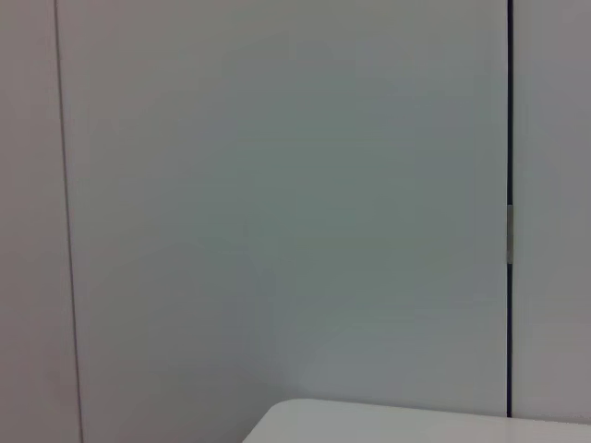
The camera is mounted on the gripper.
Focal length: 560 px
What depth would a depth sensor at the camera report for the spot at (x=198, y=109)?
about 49.4 centimeters

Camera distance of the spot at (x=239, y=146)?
about 48.4 centimeters

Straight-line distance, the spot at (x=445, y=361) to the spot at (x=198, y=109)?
about 29.6 centimeters

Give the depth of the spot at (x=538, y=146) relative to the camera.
about 40.6 centimeters

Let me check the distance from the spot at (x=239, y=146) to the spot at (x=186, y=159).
about 5.3 centimeters

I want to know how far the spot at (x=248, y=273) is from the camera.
about 49.8 centimeters

